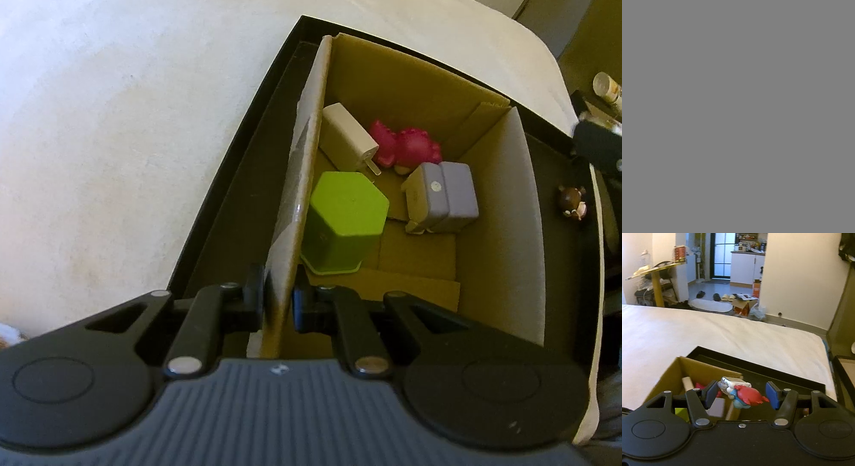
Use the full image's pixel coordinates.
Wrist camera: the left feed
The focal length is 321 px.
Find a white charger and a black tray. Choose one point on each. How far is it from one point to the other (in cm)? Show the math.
White charger: at (348, 135), depth ≈ 20.9 cm
Black tray: at (223, 183), depth ≈ 22.7 cm
Difference in the image plane ≈ 9.2 cm
Depth difference = 22.7 - 20.9 = 1.8 cm
Straight-line distance = √(difference in the image plane² + depth difference²) = √(9.2² + 1.8²) = 9.4 cm
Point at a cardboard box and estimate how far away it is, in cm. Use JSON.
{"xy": [305, 150], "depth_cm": 14.3}
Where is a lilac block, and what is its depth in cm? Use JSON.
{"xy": [444, 195], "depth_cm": 19.5}
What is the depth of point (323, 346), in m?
0.18
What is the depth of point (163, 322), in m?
0.08
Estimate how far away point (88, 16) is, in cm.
31.1
